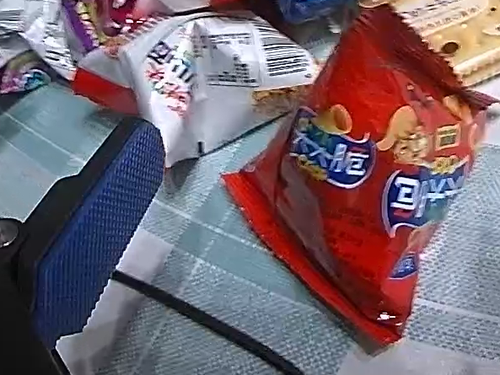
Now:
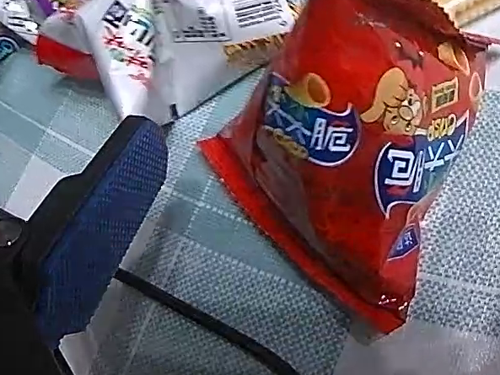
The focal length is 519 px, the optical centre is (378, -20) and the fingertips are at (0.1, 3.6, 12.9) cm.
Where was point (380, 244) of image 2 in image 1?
[384, 263]
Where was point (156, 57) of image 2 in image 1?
[192, 95]
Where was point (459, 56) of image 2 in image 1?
[463, 109]
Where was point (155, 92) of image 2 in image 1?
[188, 126]
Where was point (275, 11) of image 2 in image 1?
[301, 64]
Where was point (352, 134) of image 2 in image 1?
[367, 160]
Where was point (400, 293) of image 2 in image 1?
[399, 311]
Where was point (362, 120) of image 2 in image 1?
[376, 148]
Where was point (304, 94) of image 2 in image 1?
[329, 122]
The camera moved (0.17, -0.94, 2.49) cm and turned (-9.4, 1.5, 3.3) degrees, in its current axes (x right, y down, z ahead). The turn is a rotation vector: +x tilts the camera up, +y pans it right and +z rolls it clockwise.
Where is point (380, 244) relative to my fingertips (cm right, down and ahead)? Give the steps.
Match in image 1: (384, 263)
Lens distortion: too large to triangulate
Depth ≈ 12.1 cm
Right of the camera ≈ 0.1 cm
Down from the camera ≈ 6.8 cm
From the fingertips = (right, down, depth) - fingertips = (0.1, 6.8, 12.1) - (0.1, 3.6, 12.9) = (0.0, 3.2, -0.8) cm
If I closed now, would that point be between the fingertips? no
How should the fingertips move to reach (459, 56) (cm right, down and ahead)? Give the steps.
Match in image 1: (463, 109)
Lens distortion: small
Corrected for the turn = (463, 109) rotated by (9.4, -1.5, -3.3) degrees = (452, 17)
Shift in y = 17 - 56 = -39 px
Pixels from centre = 17 - (-20) = 37 px
Depth = (focal length × move down - pixels from centre × move ahead) / shift = (519 × (-0.94) - 37 × 2.49) / (-39) = (-487.86 - 92.13) / (-39) = -579.99 / (-39) = 14.9 cm
Right of the camera = (x - centre x) × depth / focal length = (459 - 378) × 14.9 / 519 = 2.3 cm
Down from the camera = (y - centre y) × depth / focal length = (56 - (-20)) × 14.9 / 519 = 2.2 cm
From the fingertips = (right, down, depth) - fingertips = (2.3, 2.2, 14.9) - (0.1, 3.6, 12.9) = (2.2, -1.4, 2.0) cm
If I closed now, would that point be between the fingertips? no
